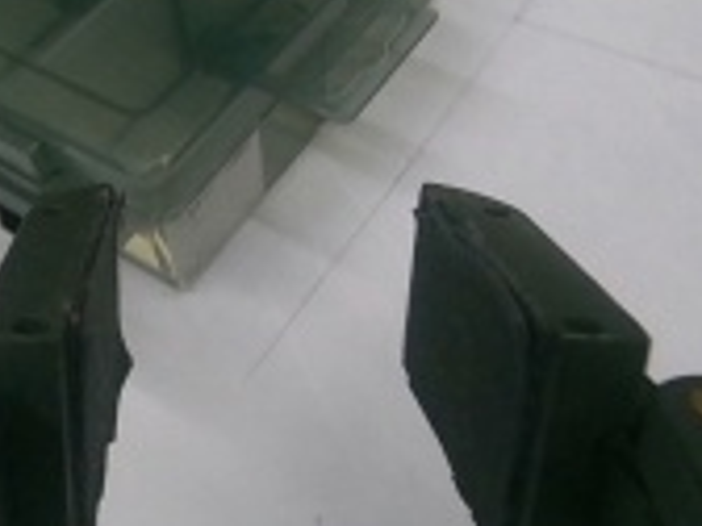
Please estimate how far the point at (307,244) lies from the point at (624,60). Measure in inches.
Approx. 4.1 in
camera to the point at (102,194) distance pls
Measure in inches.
Approx. 3.9 in
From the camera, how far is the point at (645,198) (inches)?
Approx. 9.3 in
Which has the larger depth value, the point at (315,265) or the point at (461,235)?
The point at (315,265)
